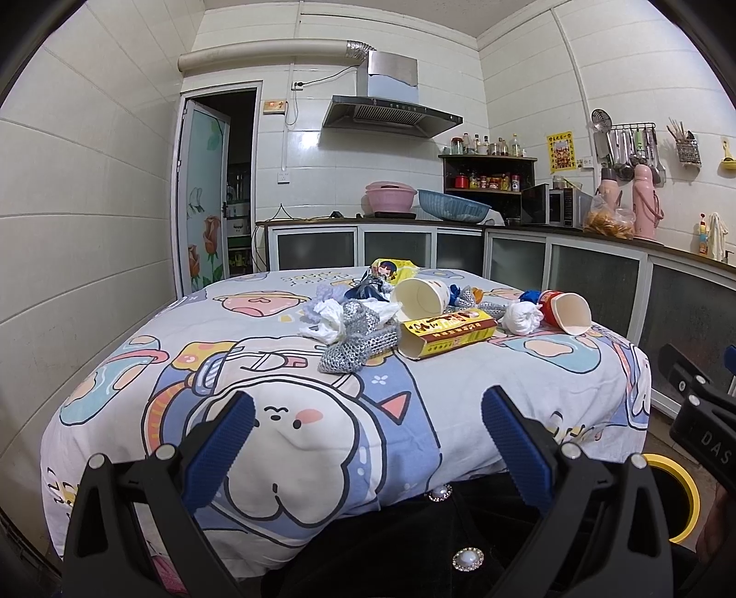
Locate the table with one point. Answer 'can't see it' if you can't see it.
x=138, y=368

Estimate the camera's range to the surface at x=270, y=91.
Relative to the camera, the surface at x=270, y=91 sits at a depth of 1.58 metres.

